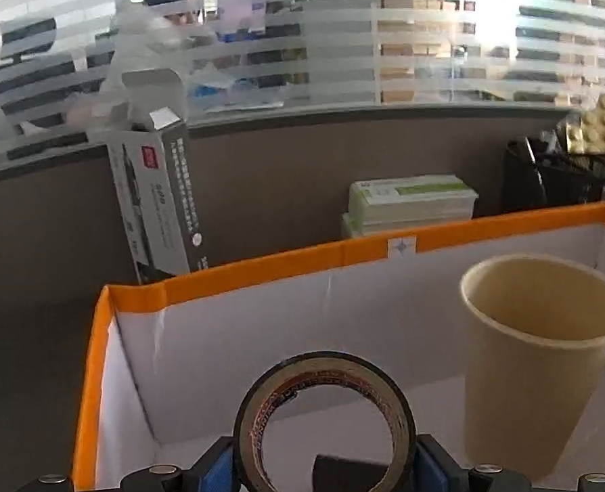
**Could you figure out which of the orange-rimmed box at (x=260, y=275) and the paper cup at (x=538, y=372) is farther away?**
The orange-rimmed box

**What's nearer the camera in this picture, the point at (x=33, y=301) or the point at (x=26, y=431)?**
The point at (x=26, y=431)

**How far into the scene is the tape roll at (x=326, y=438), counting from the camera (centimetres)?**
24.9 cm

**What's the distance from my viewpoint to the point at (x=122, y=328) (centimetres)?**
22.1 cm

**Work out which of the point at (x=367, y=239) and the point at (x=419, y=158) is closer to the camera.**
The point at (x=367, y=239)

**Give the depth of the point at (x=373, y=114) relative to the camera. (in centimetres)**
39.5 cm

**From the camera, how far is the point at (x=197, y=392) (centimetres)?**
24.3 cm

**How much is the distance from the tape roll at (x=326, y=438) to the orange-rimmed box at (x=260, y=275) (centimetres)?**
9.4 cm

